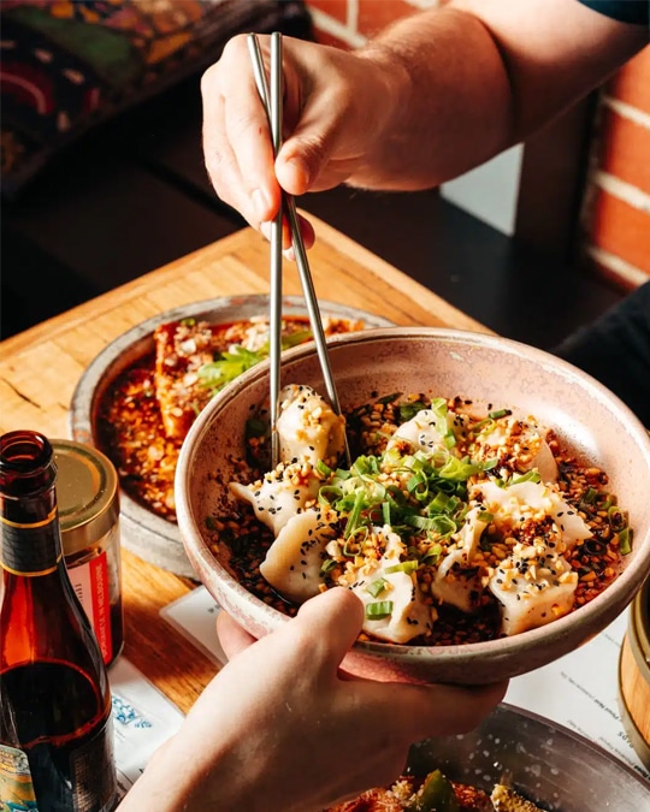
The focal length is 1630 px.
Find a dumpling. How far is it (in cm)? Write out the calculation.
Location: (532, 508)
Opposite edges: (473, 487), (591, 533)
Apparent size = √((591 - 473)² + (533 - 487)²) = 127 px
True size ≈ 5.5 cm
Distance = focal length · true size / apparent size = 1630 · 5.5 / 127 = 70.6 cm
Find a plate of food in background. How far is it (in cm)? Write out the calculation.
Location: (172, 398)
Opposite edges: (122, 538), (261, 295)
Apparent size = √((261 - 122)² + (538 - 295)²) = 280 px
True size ≈ 16.4 cm
Distance = focal length · true size / apparent size = 1630 · 16.4 / 280 = 95.5 cm
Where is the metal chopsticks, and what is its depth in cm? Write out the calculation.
Location: (277, 244)
Opposite edges: (273, 35), (277, 461)
Apparent size = √((277 - 273)² + (461 - 35)²) = 426 px
True size ≈ 19.6 cm
Distance = focal length · true size / apparent size = 1630 · 19.6 / 426 = 75.0 cm
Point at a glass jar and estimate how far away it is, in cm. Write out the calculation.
Location: (90, 537)
Opposite edges: (76, 443), (112, 662)
Apparent size = √((112 - 76)² + (662 - 443)²) = 222 px
True size ≈ 10.6 cm
Distance = focal length · true size / apparent size = 1630 · 10.6 / 222 = 77.8 cm
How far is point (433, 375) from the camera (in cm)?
80.2
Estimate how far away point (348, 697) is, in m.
0.656
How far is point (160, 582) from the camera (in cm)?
87.7
